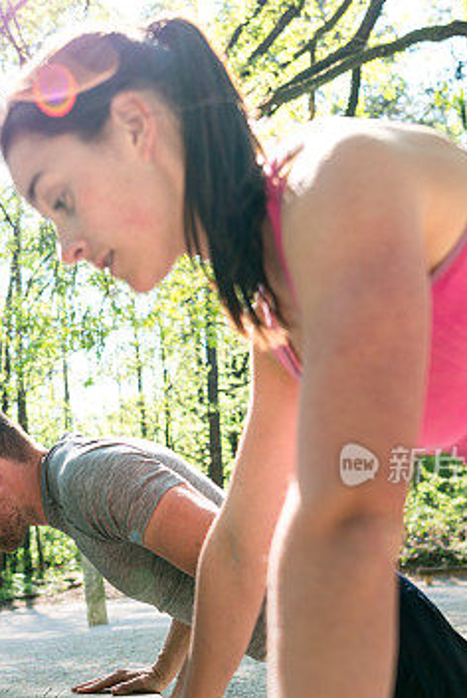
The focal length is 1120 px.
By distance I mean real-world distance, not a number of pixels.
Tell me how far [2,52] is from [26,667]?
416 centimetres

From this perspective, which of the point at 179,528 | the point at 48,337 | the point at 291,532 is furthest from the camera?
the point at 48,337

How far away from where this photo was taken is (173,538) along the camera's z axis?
2.49 meters

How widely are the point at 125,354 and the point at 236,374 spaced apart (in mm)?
5564

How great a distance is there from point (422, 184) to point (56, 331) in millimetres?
17496

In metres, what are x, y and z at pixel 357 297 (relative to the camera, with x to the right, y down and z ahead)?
(0.11, -0.05, 1.07)

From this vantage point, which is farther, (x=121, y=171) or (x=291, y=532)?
(x=121, y=171)

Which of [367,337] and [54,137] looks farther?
[54,137]

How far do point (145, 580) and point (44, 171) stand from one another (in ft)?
5.34

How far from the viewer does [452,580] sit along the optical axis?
51.9ft

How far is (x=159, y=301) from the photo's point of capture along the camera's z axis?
17.6 m

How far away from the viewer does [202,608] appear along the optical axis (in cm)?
194

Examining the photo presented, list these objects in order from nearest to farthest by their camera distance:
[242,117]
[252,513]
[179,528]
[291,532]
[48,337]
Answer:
[291,532] < [242,117] < [252,513] < [179,528] < [48,337]

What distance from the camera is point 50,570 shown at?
2691cm

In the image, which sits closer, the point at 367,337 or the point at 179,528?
the point at 367,337

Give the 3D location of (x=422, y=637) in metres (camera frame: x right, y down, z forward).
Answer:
(0.34, 0.52, 2.02)

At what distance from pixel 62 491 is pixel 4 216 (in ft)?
14.2

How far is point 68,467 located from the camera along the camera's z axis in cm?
284

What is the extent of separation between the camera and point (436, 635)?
2026mm

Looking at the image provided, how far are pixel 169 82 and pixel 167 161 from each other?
4.4 inches

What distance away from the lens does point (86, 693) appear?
118 inches

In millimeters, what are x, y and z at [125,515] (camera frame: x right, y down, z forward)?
(-251, 387, 2573)

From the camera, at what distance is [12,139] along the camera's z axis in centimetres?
151
